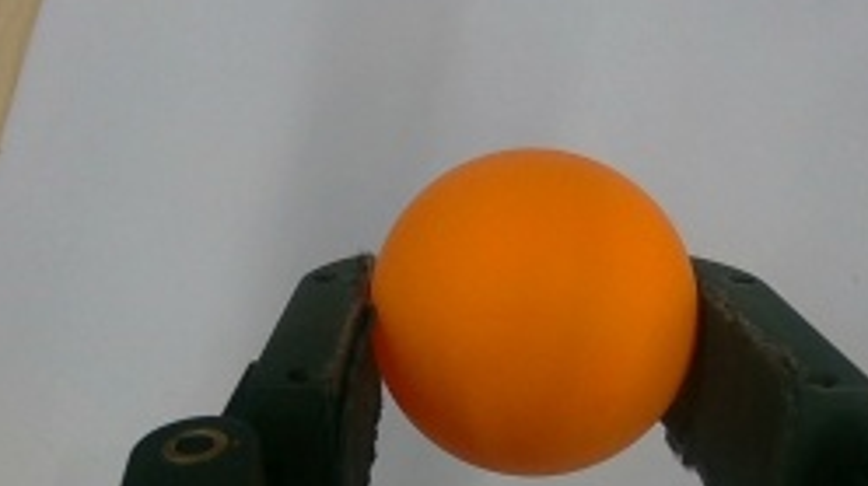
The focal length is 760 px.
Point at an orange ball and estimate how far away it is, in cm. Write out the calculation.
Location: (533, 281)
Edge pixels: (376, 312), (694, 312)
Span in the image = 694 - 376 = 318 px
Physical span ≈ 3.4 cm
Depth = focal length × physical span / span in the image = 760 × 3.4 / 318 = 8.1 cm
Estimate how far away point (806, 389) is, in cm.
6.2
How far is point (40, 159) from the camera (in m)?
0.35
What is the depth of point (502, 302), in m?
0.07
